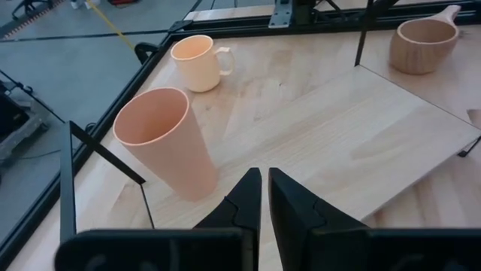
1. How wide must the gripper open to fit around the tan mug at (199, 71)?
10.3 cm.
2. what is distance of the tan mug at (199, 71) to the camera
47.5 cm.
